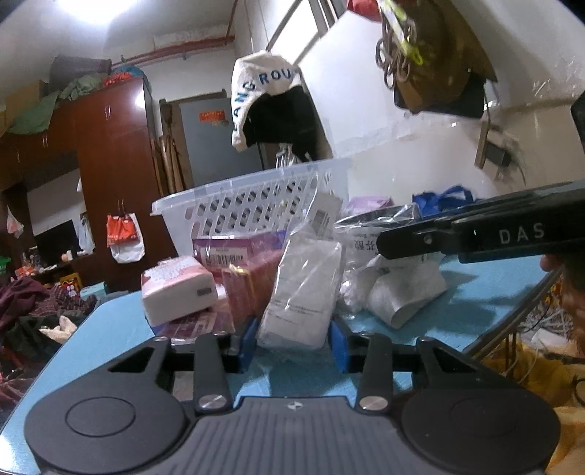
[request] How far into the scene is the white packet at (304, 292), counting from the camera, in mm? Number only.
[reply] 143
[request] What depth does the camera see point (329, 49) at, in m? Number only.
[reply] 1.054
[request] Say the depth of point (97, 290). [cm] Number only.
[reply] 202.2
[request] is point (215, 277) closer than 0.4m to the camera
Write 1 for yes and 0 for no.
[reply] 1
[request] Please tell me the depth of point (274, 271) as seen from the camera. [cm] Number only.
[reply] 16.0
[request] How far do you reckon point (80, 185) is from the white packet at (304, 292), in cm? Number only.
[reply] 287.6
